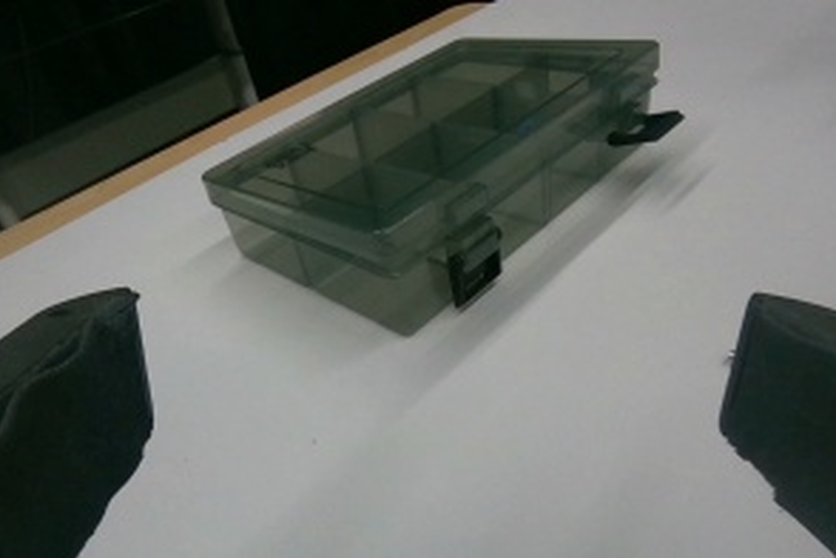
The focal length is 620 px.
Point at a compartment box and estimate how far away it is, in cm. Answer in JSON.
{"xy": [348, 220], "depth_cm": 23.4}
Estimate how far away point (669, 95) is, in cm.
37.7
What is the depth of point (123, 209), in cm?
40.7
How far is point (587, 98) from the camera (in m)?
0.274
